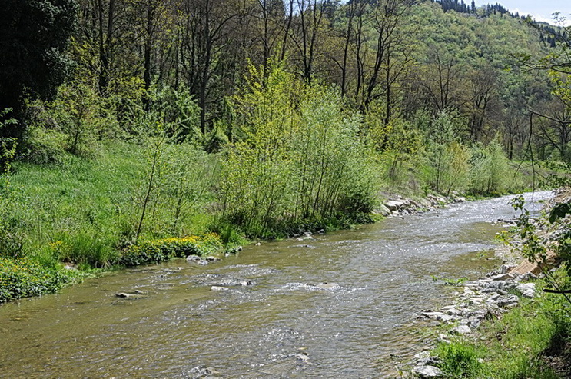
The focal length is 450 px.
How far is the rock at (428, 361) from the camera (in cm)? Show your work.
Edge pixels: (415, 361), (440, 364)
Physical size ~ 31.5 cm
Apparent size = sqrt((440 - 415)**2 + (364 - 361)**2) = 25 px
Distance = focal length * physical size / apparent size = 450 * 31.5 / 25 = 567.0 cm
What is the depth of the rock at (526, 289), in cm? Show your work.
Edge pixels: (515, 288), (535, 288)
Physical size ~ 35.8 cm
Apparent size = 535 - 515 = 20 px
Distance = focal length * physical size / apparent size = 450 * 35.8 / 20 = 805.5 cm
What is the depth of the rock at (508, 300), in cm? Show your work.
Edge pixels: (496, 304), (518, 298)
Physical size ~ 39.4 cm
Apparent size = sqrt((518 - 496)**2 + (304 - 298)**2) = 23 px
Distance = focal length * physical size / apparent size = 450 * 39.4 / 23 = 770.9 cm
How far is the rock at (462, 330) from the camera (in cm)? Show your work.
Edge pixels: (450, 331), (471, 331)
Physical size ~ 31.8 cm
Apparent size = 471 - 450 = 21 px
Distance = focal length * physical size / apparent size = 450 * 31.8 / 21 = 681.4 cm
